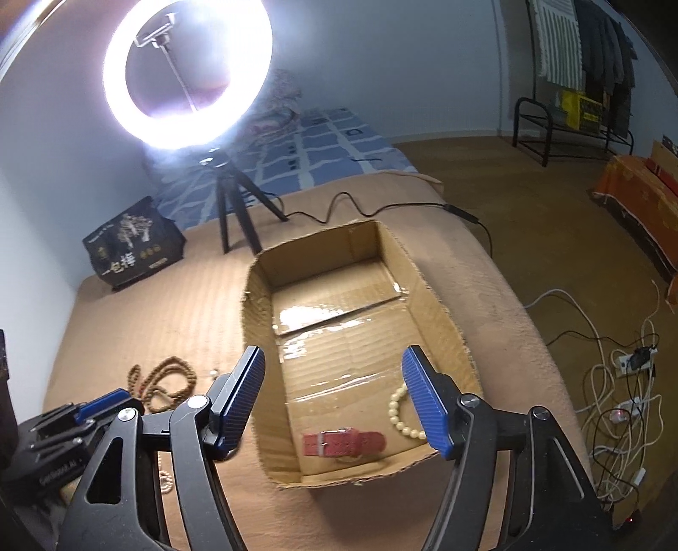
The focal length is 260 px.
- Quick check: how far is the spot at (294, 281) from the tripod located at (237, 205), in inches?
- The segment joining the spot at (294, 281) and the tripod located at (237, 205) has a length of 5.6 in.
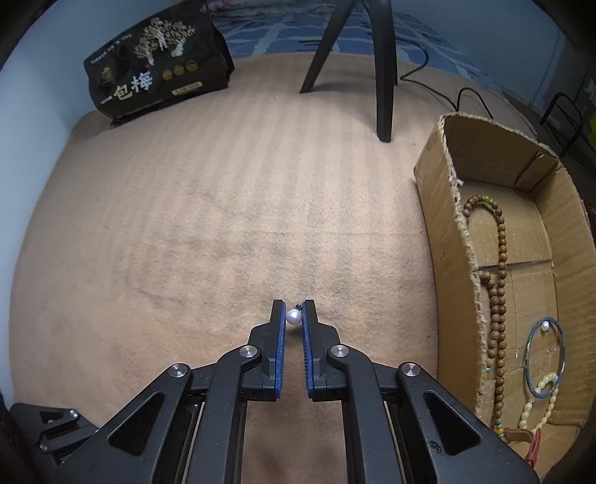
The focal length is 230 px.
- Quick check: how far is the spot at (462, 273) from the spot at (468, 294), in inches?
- The segment joining the spot at (462, 273) and the spot at (468, 294) has a length of 0.4 in.
